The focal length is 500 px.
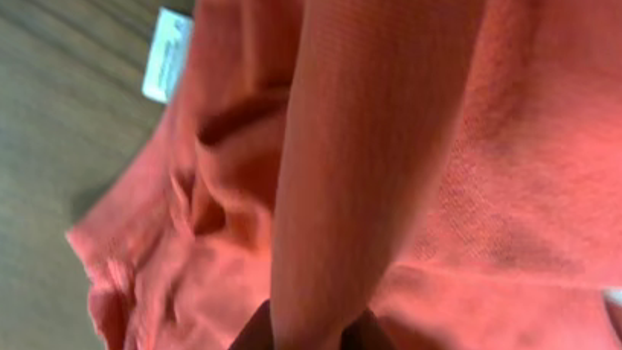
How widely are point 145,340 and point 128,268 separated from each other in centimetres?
3.3

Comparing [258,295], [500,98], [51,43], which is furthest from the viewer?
[258,295]

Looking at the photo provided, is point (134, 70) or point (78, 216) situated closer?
point (134, 70)

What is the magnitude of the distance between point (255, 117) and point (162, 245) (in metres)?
0.08

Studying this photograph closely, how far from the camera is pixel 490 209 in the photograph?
0.16 meters

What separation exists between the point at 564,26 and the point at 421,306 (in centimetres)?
12.1

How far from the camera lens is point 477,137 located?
0.488 feet

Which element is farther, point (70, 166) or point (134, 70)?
point (70, 166)

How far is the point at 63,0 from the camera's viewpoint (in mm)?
170

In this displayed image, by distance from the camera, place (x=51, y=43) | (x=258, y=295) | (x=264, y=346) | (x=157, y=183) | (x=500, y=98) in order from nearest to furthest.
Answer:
(x=264, y=346)
(x=500, y=98)
(x=51, y=43)
(x=157, y=183)
(x=258, y=295)

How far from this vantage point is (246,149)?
163 mm

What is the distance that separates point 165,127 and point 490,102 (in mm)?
117

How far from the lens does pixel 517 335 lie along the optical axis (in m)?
0.21

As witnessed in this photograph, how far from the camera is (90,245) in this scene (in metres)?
0.21

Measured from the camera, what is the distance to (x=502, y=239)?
0.16m

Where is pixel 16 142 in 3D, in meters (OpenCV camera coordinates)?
(-0.118, -0.013, 0.196)

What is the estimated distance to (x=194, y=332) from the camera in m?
0.22

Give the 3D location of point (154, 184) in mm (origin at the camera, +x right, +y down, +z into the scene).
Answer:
(-62, 4, 199)

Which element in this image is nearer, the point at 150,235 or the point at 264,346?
the point at 264,346

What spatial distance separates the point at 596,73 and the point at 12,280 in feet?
0.82

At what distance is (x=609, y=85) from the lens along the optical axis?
142mm

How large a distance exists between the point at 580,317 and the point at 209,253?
0.15 metres

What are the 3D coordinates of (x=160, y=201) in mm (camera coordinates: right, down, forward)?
(-60, 11, 201)
